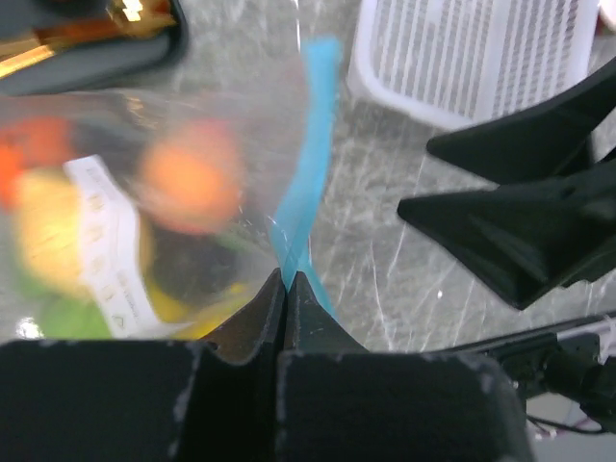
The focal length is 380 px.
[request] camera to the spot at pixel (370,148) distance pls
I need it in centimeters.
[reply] ~43.3 cm
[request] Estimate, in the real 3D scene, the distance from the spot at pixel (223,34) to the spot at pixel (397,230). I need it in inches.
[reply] ~11.2 in
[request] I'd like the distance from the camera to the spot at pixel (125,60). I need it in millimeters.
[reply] ~341 mm
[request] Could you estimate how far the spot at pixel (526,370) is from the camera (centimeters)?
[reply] ~52.6 cm
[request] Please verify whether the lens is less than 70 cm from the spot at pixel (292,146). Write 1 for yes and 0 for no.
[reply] 1
